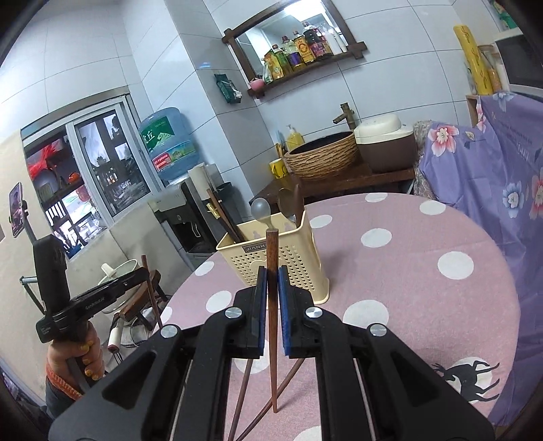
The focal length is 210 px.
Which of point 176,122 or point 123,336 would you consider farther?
point 176,122

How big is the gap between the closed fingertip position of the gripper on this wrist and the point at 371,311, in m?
0.226

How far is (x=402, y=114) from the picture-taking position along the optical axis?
2.821 ft

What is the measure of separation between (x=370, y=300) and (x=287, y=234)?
174mm

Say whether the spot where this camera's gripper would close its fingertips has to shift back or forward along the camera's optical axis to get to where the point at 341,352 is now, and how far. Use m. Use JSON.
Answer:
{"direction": "back", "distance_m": 0.073}

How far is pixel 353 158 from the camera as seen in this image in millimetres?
824

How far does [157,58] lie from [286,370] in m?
1.539

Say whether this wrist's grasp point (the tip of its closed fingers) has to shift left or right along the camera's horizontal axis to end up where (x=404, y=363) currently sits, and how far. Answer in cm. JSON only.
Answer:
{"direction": "right", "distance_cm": 4.4}

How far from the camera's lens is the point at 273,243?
0.119m

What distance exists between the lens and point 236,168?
1070 millimetres

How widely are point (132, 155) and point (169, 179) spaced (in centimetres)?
37.0

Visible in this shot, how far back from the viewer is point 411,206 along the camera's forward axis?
0.438 meters

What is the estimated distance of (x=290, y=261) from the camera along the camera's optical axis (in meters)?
0.293

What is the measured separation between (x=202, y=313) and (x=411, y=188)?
79.5 centimetres

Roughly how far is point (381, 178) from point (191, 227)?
995mm

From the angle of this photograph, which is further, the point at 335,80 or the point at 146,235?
the point at 146,235

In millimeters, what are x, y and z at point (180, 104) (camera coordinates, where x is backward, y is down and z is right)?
(-987, -662, -526)

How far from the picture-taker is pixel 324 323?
72 mm

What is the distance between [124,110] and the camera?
3.122ft

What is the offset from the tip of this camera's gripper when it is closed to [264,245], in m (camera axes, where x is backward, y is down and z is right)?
(-0.157, -0.001, -0.011)

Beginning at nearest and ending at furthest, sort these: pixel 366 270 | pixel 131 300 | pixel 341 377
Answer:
pixel 341 377 → pixel 366 270 → pixel 131 300

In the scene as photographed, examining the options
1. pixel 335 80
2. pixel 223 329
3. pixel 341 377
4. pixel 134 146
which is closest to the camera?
pixel 341 377

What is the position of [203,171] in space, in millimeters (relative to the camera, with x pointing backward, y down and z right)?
(-921, -221, -320)

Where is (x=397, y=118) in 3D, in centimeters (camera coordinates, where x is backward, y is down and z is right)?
(-59.7, -36.8, 45.8)

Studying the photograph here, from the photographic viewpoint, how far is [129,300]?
22.86 inches

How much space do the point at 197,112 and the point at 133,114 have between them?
500mm
